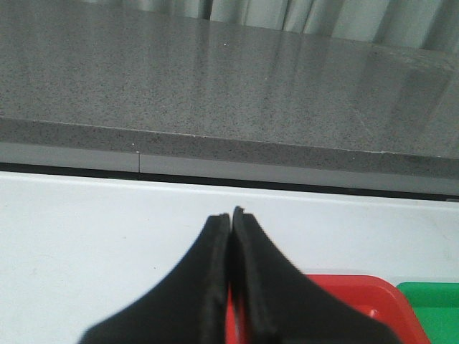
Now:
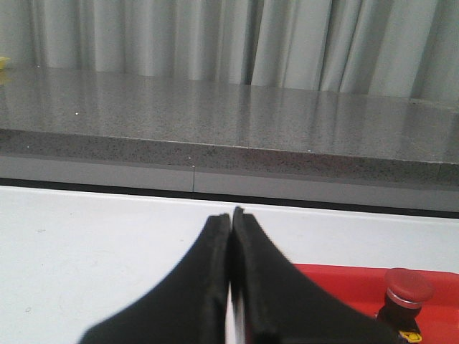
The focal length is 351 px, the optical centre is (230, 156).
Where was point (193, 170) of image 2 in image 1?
[136, 153]
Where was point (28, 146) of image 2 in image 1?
out of view
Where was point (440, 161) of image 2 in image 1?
[383, 151]
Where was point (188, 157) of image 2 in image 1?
[132, 143]
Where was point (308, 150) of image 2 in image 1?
[257, 137]
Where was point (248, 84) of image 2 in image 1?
[206, 18]
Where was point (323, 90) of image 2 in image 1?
[287, 30]
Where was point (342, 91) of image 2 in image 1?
[306, 31]
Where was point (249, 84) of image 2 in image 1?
[208, 18]
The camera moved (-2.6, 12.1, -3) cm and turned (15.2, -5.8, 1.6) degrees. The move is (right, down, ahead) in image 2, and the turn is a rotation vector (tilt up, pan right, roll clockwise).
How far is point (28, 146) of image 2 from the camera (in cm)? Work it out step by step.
In image 1: out of view, so can't triangulate
Depth by eye ≈ 54.3 cm
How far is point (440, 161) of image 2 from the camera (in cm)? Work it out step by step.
In image 1: (383, 151)
Lens distortion: small
Without the rotation = (383, 151) rotated by (-15.2, 5.8, -1.6) degrees = (434, 243)
Shift in y = 243 − 161 = 82 px
Pixels from centre = 243 − 156 = 87 px
Depth = (focal length × move down − pixels from centre × move ahead) ÷ shift = (351 × 12.1 − 87 × (-3)) ÷ 82 = (4247.1 − (-261)) ÷ 82 = 4508.1 ÷ 82 = 55.0 cm
